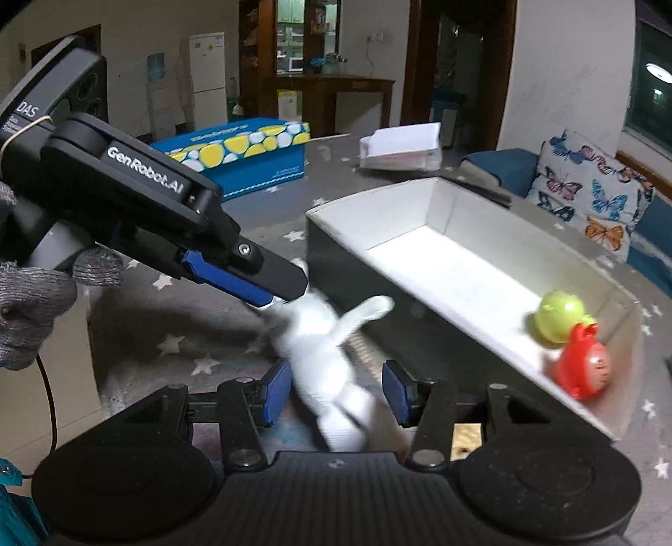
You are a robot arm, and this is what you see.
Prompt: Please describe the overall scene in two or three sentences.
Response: The photo shows an indoor living space with a table covered by a grey, star-patterned cloth, on which there are an open box containing small colourful toys, a blue box with a yellow pattern and other items. Black gripper devices with blue tips appear in the foreground, one of them accompanied by a hand in a grey knitted glove. A blue sofa with a butterfly-patterned cushion, wooden furniture and a white refrigerator are visible in the background.

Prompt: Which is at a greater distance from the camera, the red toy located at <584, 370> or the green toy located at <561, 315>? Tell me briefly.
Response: I'd go with the green toy.

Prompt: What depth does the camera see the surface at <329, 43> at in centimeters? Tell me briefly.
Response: The camera is 252.8 cm from the surface at <329, 43>.

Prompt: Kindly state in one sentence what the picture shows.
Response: The picture shows black grippers with blue tips at a star-patterned table, beside a white figure and an open box holding a green toy and a red toy.

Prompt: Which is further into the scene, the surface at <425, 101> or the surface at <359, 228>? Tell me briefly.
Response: That's the surface at <425, 101>.

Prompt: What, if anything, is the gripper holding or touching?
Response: A white, soft-looking figure with limbs

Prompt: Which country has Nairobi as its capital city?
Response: Nairobi is the capital city of Kenya.

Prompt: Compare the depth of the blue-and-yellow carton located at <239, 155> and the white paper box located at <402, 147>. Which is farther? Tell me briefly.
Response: Probably the white paper box.

